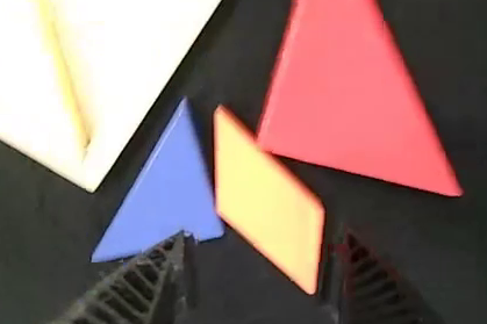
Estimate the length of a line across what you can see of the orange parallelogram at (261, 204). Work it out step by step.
Physical span: about 2.8 cm
Edge pixels: (236, 230), (291, 174)
Apparent span = sqrt((291 - 236)^2 + (230 - 174)^2) = 78 px
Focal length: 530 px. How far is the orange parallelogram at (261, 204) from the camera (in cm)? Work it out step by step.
Distance = focal length * physical span / apparent span = 530 * 2.8 / 78 = 19.0 cm
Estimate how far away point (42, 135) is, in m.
0.166
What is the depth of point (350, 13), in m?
0.153
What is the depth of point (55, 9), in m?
0.152
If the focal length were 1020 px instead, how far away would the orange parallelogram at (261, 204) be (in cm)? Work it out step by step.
Distance = focal length * physical span / apparent span = 1020 * 2.8 / 78 = 36.6 cm
